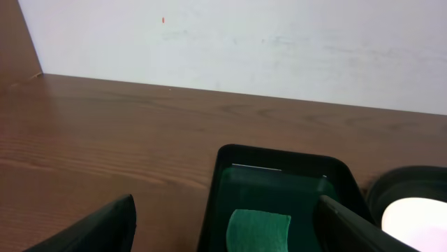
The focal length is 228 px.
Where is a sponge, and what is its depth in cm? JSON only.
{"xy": [258, 227], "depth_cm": 23.6}
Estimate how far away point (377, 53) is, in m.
0.520
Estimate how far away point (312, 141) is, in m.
0.436
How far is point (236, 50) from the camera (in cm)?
54.4
